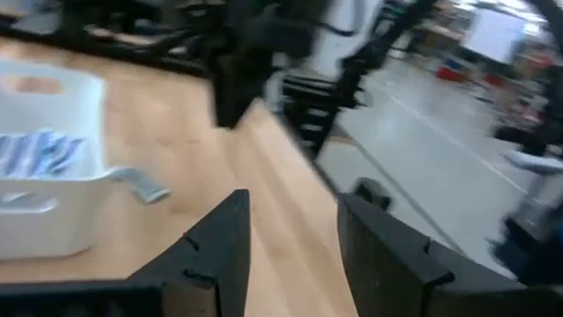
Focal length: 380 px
Of the pair the point at (444,170) and the point at (138,214), the one farther out is the point at (444,170).
From where the picture was taken, the point at (27,82) is about 0.38 m away.
Of the point at (479,188) and the point at (169,228), the more distant from the viewpoint is the point at (479,188).
Looking through the camera, the point at (115,132) is about 0.39 m away.
The direct distance between the point at (479,188) and the point at (115,132) works out to 2.62 m.
The distance from the camera to the point at (38,110) is 0.37 m.
The actual distance between the point at (138,214) and the point at (169,228) is close to 0.03 m.
The segment joining the point at (27,82) and the point at (38,110) has a length of 0.04 m.
